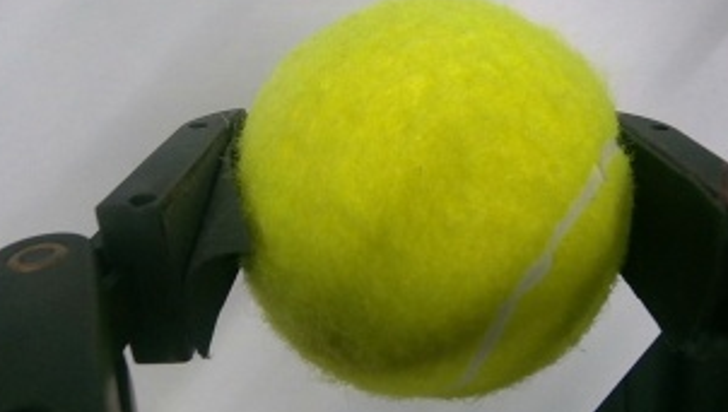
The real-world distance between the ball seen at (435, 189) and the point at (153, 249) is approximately 4 cm.
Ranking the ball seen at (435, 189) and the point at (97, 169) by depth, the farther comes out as the point at (97, 169).
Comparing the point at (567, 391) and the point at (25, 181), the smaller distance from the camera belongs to the point at (25, 181).
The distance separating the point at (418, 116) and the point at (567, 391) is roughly 19 cm.
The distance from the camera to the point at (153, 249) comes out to 7 cm.
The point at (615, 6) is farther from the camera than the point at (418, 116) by 12 cm.
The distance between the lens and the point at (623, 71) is 19 cm.
